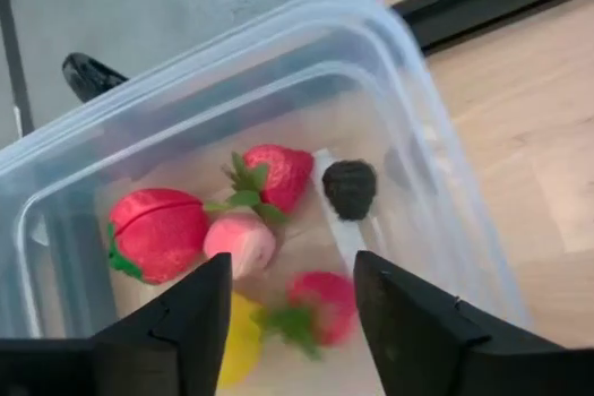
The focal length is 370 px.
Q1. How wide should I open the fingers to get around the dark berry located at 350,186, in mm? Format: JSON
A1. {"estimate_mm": 23}

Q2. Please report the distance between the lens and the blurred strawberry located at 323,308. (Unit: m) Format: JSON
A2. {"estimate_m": 0.167}

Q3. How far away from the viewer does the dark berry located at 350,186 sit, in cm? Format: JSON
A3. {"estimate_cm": 16.2}

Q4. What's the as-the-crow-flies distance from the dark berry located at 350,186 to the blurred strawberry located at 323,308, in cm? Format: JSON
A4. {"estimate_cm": 5.7}

